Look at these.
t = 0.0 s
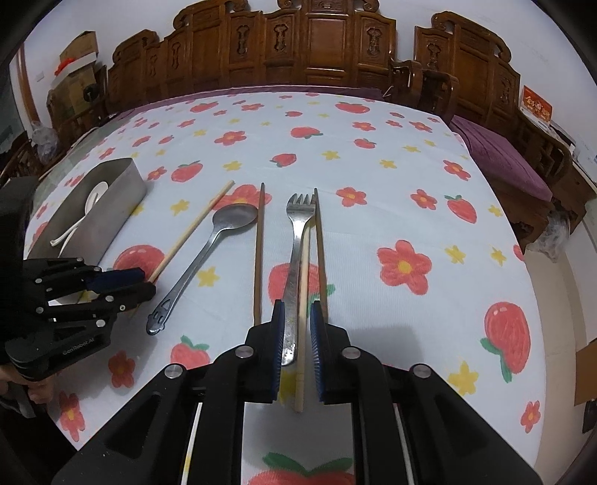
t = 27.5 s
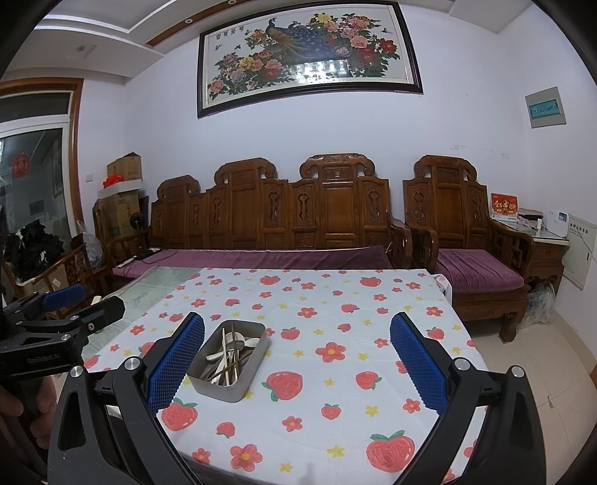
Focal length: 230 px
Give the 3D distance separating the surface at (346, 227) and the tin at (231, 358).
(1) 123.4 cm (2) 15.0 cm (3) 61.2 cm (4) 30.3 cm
1
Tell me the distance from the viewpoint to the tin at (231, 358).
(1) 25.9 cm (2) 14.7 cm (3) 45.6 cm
3
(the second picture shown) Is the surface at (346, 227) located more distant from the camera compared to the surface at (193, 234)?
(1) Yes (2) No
2
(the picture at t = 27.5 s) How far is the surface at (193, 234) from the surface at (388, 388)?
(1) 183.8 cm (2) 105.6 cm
1
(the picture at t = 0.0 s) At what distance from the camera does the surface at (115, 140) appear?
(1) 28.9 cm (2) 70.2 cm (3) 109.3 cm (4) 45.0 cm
4
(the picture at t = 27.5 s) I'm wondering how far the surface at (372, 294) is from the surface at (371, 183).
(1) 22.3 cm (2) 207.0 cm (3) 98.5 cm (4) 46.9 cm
3
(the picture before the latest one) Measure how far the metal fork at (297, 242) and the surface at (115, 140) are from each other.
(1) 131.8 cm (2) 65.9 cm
2
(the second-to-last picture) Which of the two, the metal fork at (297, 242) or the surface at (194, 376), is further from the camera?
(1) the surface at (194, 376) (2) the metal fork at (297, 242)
2
